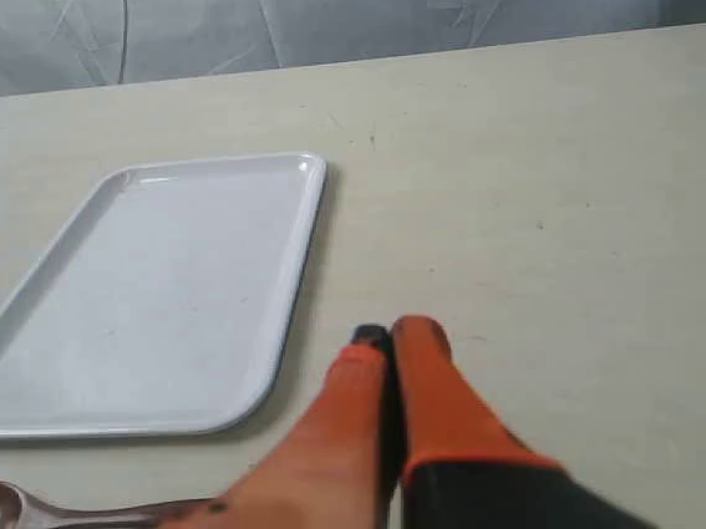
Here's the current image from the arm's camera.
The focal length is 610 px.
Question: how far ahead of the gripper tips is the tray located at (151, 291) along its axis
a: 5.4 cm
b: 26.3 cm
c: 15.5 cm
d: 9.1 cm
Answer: b

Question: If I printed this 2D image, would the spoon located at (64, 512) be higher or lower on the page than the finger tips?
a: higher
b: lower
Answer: b

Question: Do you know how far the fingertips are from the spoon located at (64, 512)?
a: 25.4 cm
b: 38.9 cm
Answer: a

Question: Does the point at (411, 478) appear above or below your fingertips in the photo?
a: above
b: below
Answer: b

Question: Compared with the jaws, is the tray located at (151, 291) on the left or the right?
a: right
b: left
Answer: b

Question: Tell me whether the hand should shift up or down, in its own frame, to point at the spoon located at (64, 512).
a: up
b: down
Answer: b

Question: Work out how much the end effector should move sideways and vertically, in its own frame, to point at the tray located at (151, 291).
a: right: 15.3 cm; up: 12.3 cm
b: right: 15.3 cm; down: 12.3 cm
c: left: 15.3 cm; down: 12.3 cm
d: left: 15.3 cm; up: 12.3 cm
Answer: c

